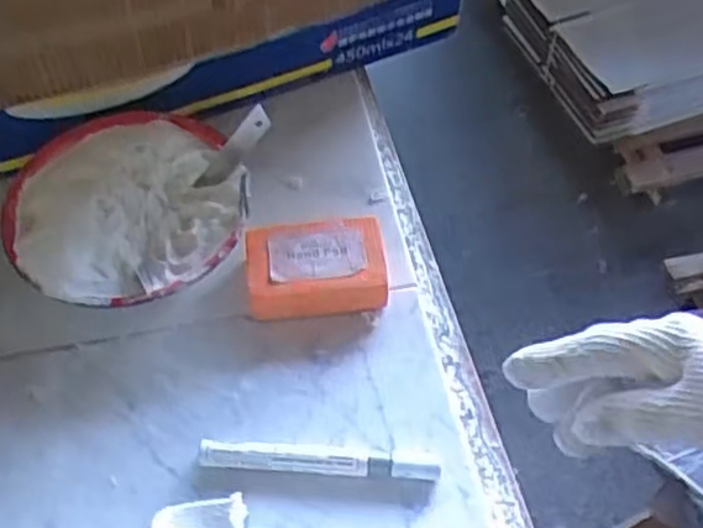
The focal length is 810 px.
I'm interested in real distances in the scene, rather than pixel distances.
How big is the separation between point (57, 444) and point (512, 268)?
1177 millimetres

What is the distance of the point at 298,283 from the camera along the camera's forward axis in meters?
0.529

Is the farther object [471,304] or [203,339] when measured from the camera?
[471,304]

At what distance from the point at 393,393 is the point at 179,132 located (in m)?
0.248

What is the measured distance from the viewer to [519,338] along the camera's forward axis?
1.502 meters

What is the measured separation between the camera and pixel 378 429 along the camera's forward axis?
0.500m

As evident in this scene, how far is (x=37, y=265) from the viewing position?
0.512 m

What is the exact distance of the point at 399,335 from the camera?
547 mm

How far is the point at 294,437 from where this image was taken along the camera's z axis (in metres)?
0.496

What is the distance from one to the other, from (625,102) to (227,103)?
107.4 cm

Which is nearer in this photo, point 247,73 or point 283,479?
point 283,479

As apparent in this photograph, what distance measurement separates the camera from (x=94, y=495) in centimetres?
48.2

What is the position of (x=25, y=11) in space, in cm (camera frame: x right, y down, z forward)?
(-22.2, -17.2, 54.1)

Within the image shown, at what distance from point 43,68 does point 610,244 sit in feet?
3.891

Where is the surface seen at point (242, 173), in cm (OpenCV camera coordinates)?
(-7.7, -6.4, 56.7)

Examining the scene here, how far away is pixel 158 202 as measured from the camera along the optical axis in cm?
55.6

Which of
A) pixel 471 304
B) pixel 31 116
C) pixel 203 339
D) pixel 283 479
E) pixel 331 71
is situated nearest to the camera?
pixel 283 479

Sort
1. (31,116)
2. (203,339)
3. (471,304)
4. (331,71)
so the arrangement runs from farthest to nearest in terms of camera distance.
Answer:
(471,304) → (331,71) → (31,116) → (203,339)

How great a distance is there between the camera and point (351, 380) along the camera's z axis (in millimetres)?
523

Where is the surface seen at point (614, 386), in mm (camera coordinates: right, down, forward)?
(133, 62, 414)

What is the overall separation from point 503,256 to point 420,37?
91.3cm

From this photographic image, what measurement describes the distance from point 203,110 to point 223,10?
0.099 meters

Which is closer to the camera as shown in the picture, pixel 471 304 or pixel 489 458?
pixel 489 458
